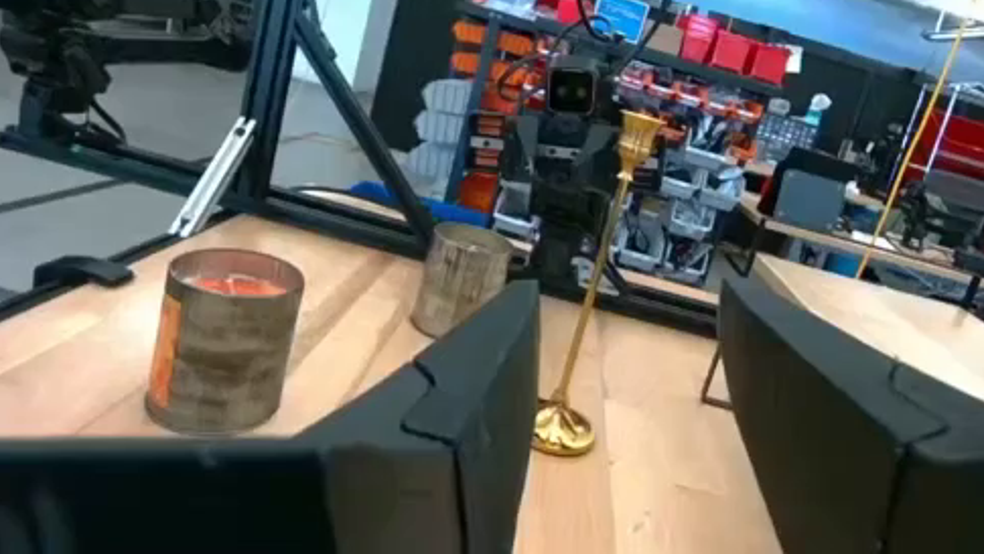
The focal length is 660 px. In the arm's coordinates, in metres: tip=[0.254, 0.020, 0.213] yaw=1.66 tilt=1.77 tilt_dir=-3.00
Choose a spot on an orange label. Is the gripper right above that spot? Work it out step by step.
Orange label: at (171, 309)
Spot straight below the gripper: below the picture
Offset right in the picture ≈ -0.205 m
Offset up in the picture ≈ 0.251 m
Picture right, in the arm's axes = (cos(yaw), sin(yaw)) = (cos(1.66), sin(1.66)) = (-0.089, 0.996)
Picture up, in the arm's axes = (-sin(yaw), cos(yaw)) = (-0.996, -0.089)
Move = offset right × picture right + offset up × picture up = -0.205 × (-0.089, 0.996) + 0.251 × (-0.996, -0.089) = (-0.232, -0.227) m
Goal = tip + move = (0.254, 0.020) + (-0.232, -0.227) = (0.022, -0.207) m
Length of the move = √((-0.232)² + (-0.227)²) = 0.325 m
Lined up (within 0.02 m)? 0.325 ≥ 0.02, so no
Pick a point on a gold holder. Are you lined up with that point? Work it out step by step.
Gold holder: at (565, 431)
Spot straight below the gripper: below the picture
Offset right in the picture ≈ 0.043 m
Offset up in the picture ≈ 0.345 m
Picture right, in the arm's axes = (cos(yaw), sin(yaw)) = (cos(1.66), sin(1.66)) = (-0.089, 0.996)
Picture up, in the arm's axes = (-sin(yaw), cos(yaw)) = (-0.996, -0.089)
Move = offset right × picture right + offset up × picture up = 0.043 × (-0.089, 0.996) + 0.345 × (-0.996, -0.089) = (-0.347, 0.012) m
Goal = tip + move = (0.254, 0.020) + (-0.347, 0.012) = (-0.093, 0.032) m
Length of the move = √((-0.347)² + 0.012²) = 0.347 m
Lined up (within 0.02 m)? 0.347 ≥ 0.02, so no
